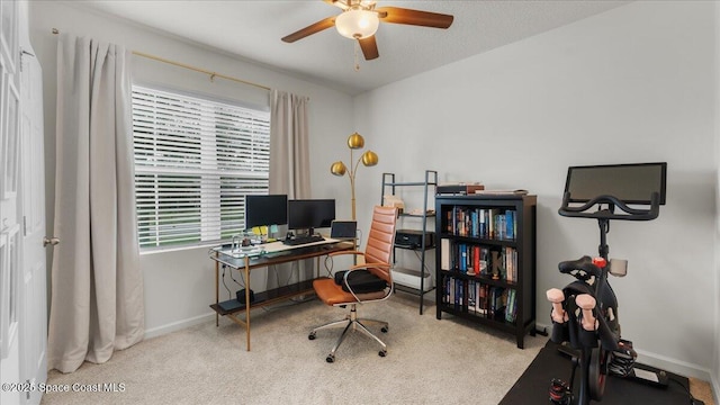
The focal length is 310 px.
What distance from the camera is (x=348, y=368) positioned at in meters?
2.12

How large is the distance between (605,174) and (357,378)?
7.14 feet

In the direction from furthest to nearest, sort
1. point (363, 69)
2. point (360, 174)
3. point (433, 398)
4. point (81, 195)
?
point (360, 174) → point (363, 69) → point (81, 195) → point (433, 398)

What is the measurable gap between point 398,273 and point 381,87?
90.7 inches

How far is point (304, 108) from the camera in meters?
3.50

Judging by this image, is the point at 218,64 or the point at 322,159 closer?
the point at 218,64

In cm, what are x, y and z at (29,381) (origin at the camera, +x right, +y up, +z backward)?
(-162, -88, -151)

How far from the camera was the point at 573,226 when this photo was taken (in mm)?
2449

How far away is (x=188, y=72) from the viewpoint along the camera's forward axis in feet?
9.12

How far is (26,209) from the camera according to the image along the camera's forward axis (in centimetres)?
151

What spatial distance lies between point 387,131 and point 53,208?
314 cm

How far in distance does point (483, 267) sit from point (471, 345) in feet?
2.17

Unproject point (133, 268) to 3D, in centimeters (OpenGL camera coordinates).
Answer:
(-178, -52, -241)

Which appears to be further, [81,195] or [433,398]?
[81,195]

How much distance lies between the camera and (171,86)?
2.67 m

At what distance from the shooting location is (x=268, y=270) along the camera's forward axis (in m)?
3.25

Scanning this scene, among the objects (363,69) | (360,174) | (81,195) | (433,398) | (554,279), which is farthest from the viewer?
(360,174)

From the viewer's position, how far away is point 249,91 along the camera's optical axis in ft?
10.4

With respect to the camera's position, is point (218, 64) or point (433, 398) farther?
point (218, 64)

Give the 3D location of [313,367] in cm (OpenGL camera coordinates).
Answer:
(-32, -114, -213)

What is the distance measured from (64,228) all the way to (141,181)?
1.97 ft

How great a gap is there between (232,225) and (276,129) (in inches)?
43.2

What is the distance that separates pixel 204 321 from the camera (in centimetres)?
287
